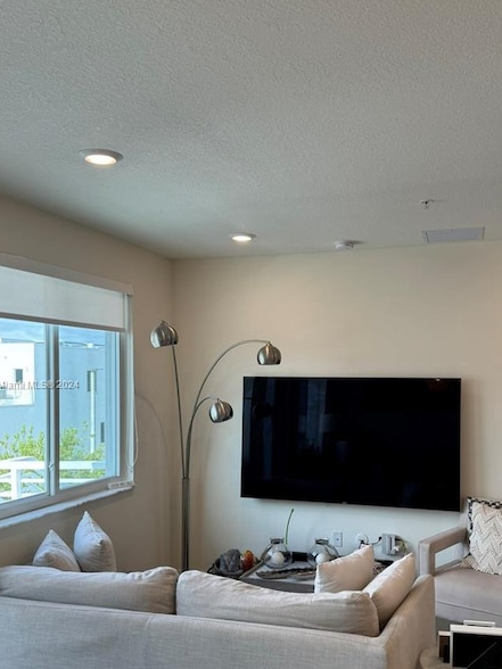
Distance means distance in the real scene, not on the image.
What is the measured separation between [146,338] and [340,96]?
2984 millimetres

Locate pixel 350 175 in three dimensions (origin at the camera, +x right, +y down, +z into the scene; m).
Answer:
(0.48, -0.76, 3.22)

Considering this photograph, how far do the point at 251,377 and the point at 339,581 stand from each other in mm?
2519

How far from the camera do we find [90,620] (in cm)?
271

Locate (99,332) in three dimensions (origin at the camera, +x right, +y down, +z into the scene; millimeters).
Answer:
(-1022, -5, 4584)

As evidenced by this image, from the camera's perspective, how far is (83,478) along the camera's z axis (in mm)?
4354

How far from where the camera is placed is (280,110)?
2.48 meters

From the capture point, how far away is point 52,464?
4.03 m

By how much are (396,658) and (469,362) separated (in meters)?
2.67

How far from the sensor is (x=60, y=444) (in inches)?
162

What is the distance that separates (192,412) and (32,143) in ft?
9.33

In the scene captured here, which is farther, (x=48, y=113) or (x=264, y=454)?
(x=264, y=454)

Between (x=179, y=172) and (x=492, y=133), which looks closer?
(x=492, y=133)

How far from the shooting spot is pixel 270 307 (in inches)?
204

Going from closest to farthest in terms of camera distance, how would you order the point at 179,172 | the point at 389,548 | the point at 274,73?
the point at 274,73, the point at 179,172, the point at 389,548

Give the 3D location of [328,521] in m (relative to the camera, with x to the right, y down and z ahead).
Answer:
(0.59, 1.42, 4.89)

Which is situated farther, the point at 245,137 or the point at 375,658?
the point at 245,137

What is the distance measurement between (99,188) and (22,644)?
2191mm

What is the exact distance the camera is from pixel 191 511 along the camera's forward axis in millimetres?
5304

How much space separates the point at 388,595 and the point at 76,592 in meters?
1.35

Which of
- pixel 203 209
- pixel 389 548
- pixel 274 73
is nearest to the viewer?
pixel 274 73

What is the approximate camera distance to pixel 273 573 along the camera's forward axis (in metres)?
4.18

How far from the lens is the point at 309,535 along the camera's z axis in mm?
4940
